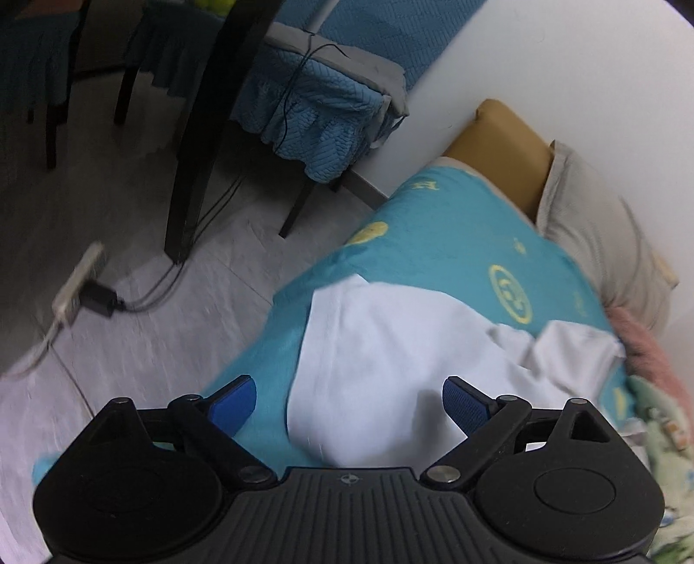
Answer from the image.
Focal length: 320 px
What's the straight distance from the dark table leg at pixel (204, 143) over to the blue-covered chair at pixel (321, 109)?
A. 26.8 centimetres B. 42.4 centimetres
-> A
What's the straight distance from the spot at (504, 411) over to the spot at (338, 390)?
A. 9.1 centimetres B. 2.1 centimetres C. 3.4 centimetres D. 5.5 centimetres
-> A
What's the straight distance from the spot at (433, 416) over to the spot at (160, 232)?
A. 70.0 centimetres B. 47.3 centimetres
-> A
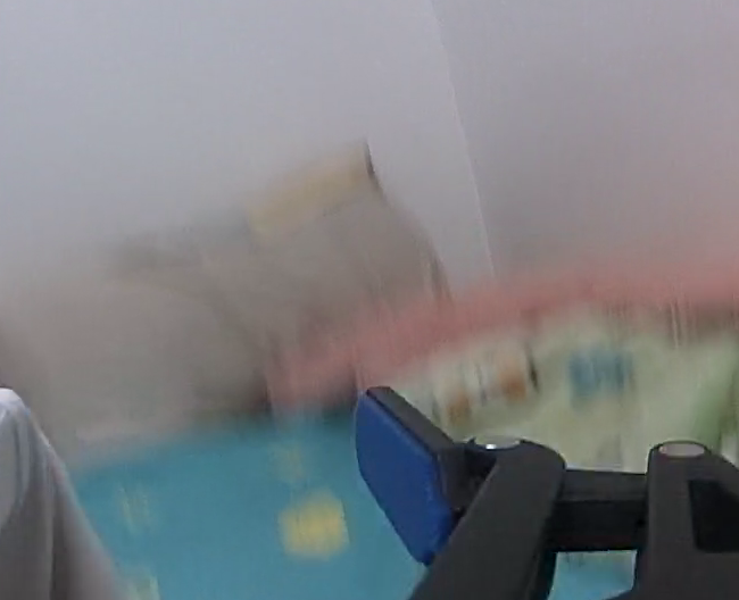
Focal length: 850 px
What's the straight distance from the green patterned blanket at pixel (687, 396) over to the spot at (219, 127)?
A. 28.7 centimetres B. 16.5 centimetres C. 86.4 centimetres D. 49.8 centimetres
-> C
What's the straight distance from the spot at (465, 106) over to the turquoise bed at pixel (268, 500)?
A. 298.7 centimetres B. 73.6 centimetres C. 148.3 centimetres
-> B
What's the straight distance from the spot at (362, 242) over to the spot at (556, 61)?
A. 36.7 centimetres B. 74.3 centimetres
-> A
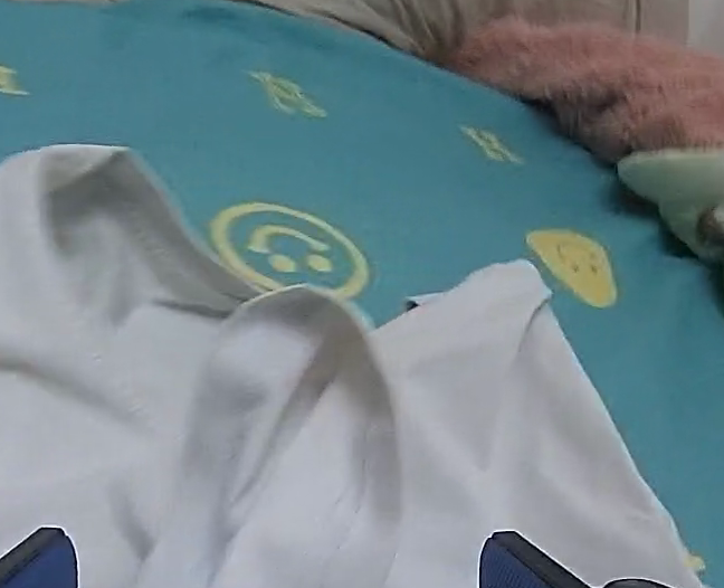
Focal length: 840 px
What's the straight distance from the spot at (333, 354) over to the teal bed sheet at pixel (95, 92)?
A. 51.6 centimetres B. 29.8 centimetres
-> B
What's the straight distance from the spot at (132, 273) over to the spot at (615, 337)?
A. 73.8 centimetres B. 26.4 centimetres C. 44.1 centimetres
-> B
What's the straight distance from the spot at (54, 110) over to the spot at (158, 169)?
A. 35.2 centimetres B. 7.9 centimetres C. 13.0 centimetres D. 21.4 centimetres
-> B
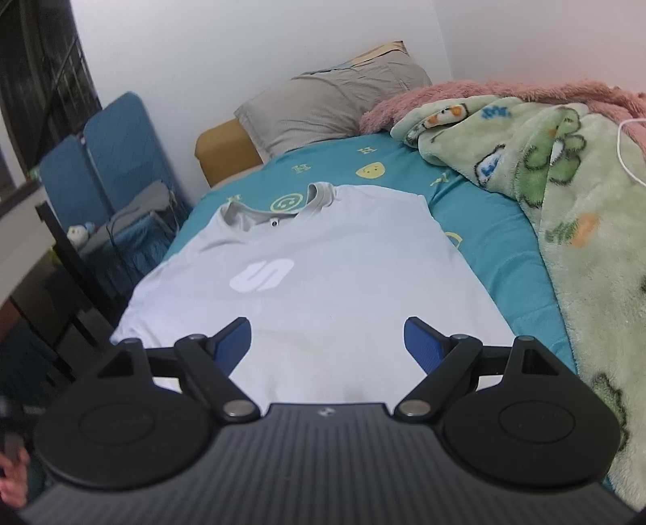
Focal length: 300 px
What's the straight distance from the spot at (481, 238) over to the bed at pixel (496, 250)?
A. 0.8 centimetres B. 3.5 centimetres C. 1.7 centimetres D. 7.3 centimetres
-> B
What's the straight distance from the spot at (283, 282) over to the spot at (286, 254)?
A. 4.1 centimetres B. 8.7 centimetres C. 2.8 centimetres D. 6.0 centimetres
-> D
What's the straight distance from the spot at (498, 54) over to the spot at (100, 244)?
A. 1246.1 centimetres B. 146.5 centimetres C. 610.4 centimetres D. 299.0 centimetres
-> B
